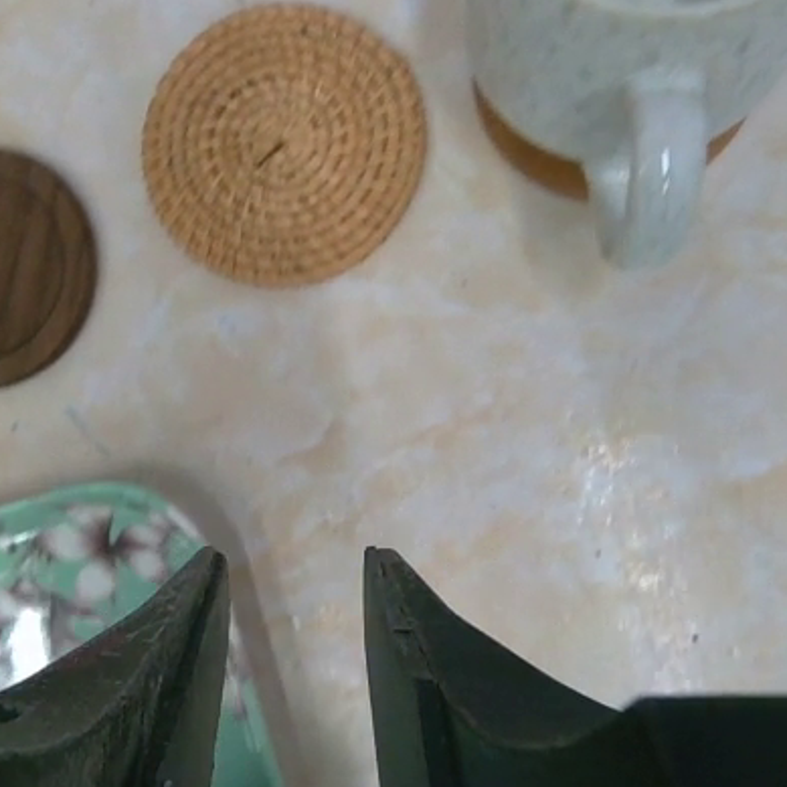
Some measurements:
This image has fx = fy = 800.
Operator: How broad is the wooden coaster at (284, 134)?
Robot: 3.9 inches.
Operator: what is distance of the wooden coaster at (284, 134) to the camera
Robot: 10.8 inches.
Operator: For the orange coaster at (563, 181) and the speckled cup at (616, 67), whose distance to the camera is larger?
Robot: The orange coaster.
